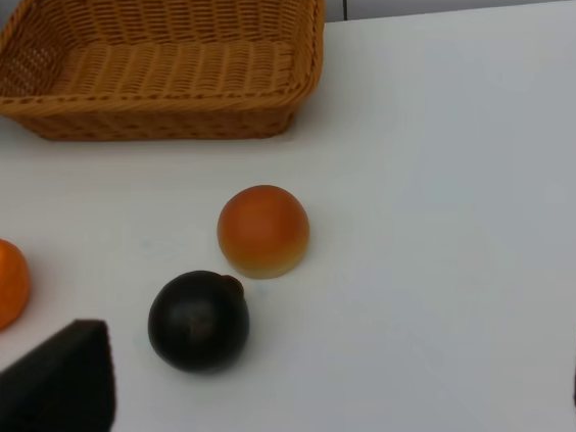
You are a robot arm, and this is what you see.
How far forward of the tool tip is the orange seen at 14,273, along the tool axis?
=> 27.2 cm ahead.
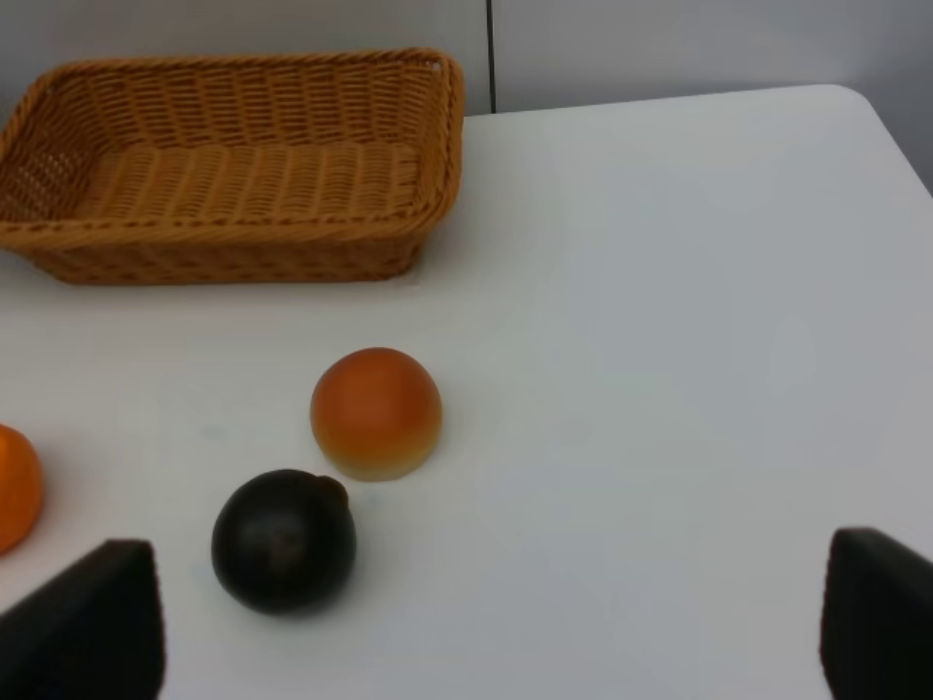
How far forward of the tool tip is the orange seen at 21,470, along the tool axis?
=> 27.3 cm ahead.
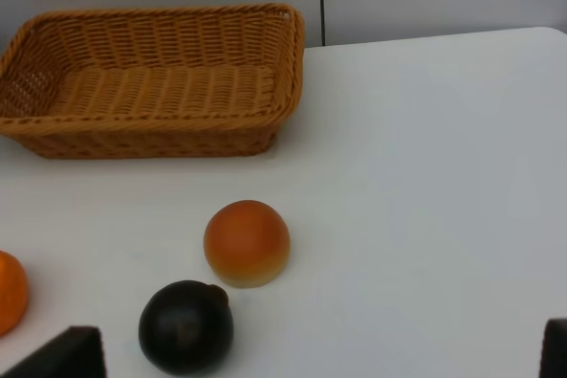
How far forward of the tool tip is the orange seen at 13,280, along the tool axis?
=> 27.3 cm ahead.
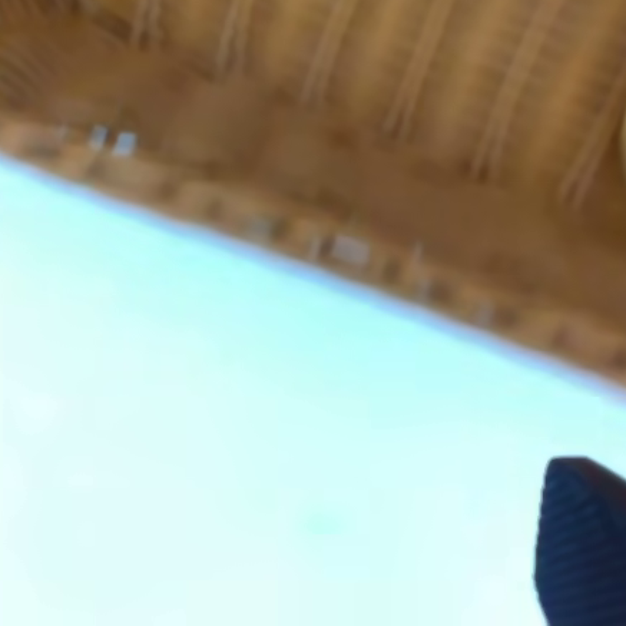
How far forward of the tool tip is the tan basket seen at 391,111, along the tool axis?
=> 14.5 cm ahead.
